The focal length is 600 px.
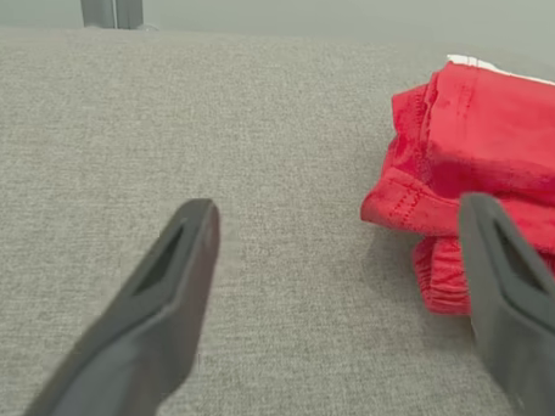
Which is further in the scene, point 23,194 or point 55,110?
point 55,110

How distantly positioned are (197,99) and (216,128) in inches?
1.35

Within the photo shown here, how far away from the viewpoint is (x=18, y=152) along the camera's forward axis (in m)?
0.30

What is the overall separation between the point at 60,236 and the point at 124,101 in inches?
4.49

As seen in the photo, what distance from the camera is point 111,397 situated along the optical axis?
0.07 meters

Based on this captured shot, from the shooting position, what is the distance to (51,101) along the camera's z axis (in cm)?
34.0

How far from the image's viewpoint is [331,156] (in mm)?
318

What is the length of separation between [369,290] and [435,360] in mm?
39

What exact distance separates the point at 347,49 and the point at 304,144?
0.16 metres

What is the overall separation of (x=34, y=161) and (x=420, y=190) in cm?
18.3

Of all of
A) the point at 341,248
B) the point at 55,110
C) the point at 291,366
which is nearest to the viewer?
the point at 291,366

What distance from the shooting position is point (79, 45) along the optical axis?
0.41m

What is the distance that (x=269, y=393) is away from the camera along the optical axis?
21.0cm

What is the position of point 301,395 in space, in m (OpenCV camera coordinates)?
(0.009, 0.064, 0.210)

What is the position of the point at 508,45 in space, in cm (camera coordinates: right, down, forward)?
(33.3, -23.2, 83.2)

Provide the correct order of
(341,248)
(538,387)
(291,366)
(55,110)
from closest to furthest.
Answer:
(538,387) < (291,366) < (341,248) < (55,110)

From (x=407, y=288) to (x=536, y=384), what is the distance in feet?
0.58

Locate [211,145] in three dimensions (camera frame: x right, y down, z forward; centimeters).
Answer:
(-3.3, -3.2, 31.5)

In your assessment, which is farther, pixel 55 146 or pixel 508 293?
pixel 55 146

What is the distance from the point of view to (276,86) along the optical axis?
0.38 meters

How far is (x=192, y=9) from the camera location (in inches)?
29.92

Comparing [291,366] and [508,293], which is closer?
[508,293]

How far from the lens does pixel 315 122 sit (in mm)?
344
